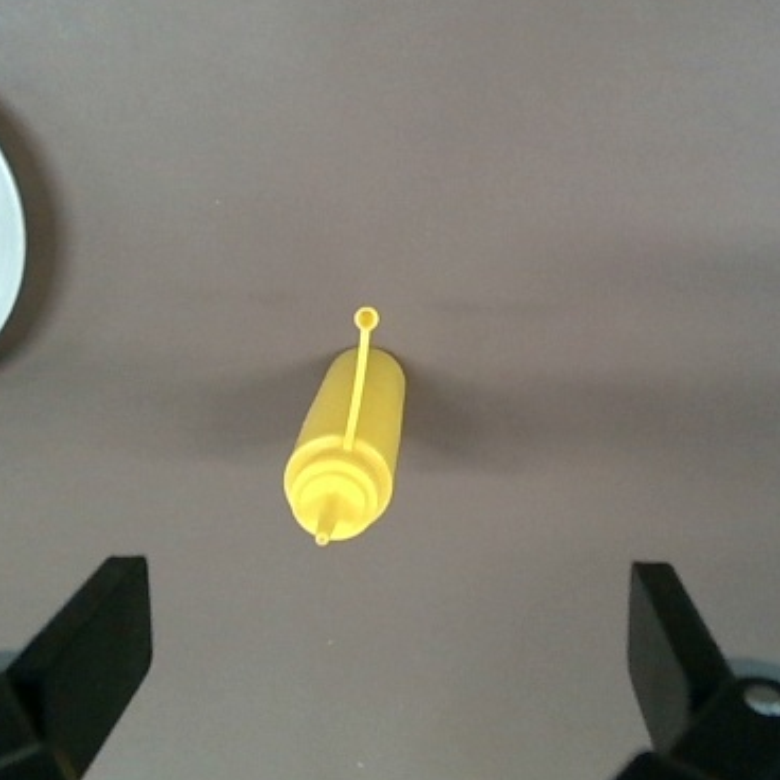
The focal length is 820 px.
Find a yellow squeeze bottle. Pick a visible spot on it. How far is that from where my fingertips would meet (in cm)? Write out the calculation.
Where the fingertips would meet: pixel (396, 580), depth ~ 16.4 cm
Yellow squeeze bottle: pixel (340, 473), depth ~ 34.3 cm
Ahead = object depth - fingertip depth = 34.3 - 16.4 = 17.9 cm
Right of the fingertips ~ -3.5 cm
Down from the fingertips ~ 2.1 cm
Distance = sqrt(ahead**2 + right**2 + down**2) = sqrt(17.9**2 + (-3.5)**2 + 2.1**2) = 18.4 cm
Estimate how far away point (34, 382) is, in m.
0.49
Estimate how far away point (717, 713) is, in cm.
10.3
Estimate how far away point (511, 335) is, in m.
0.49
